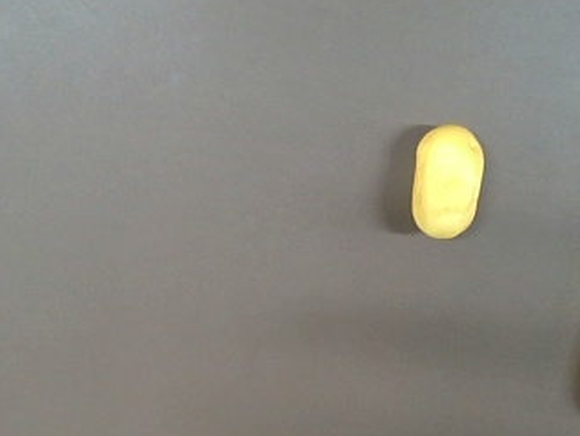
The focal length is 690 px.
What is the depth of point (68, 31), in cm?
57.5
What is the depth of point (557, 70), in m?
0.57
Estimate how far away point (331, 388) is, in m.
0.64
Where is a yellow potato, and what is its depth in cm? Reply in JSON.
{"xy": [449, 155], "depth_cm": 53.8}
